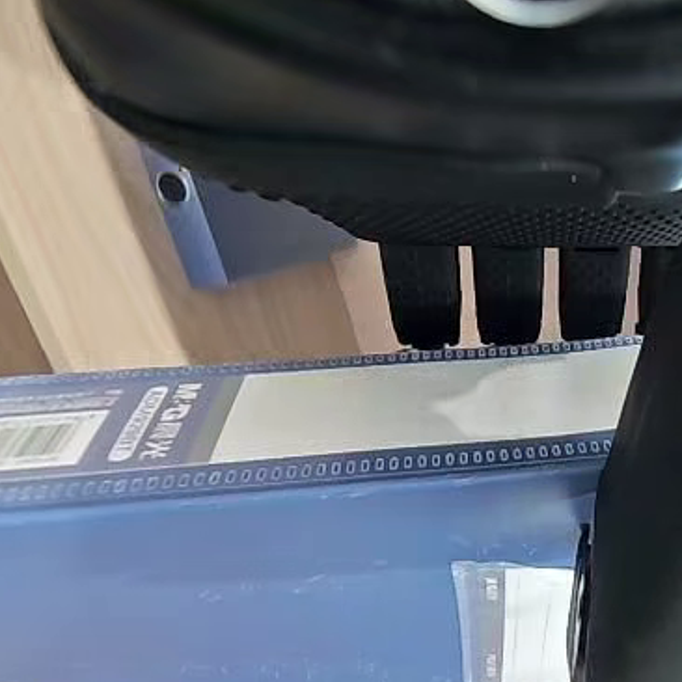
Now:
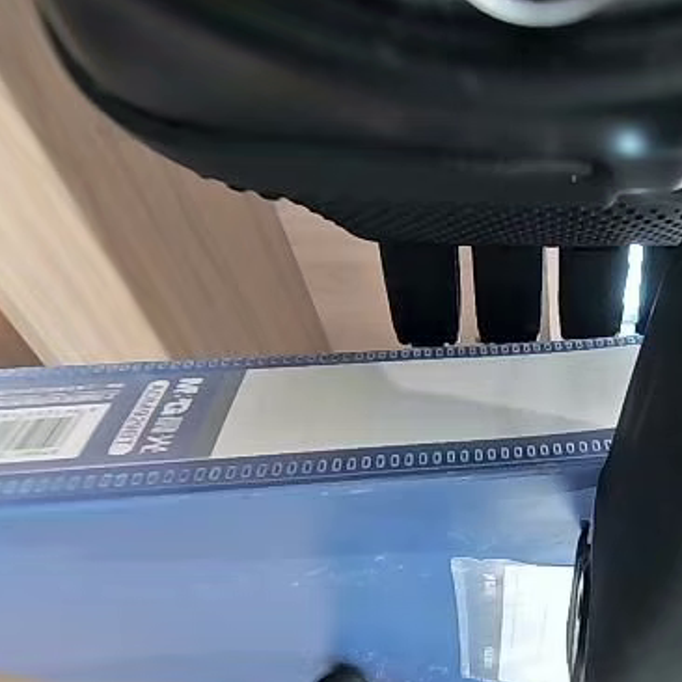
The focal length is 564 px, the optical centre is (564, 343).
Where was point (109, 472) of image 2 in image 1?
moved
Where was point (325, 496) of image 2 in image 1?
moved
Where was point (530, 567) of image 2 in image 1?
moved
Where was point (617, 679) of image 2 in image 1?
on the gripper
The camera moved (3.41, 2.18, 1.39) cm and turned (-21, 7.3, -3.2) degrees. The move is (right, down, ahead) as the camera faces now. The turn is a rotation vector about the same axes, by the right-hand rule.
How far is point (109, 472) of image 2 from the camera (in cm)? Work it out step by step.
In image 1: it moved, so can't triangulate
Estimated depth ≈ 9.9 cm
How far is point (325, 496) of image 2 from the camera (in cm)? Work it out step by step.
In image 1: it moved, so can't triangulate
Estimated depth ≈ 9.8 cm
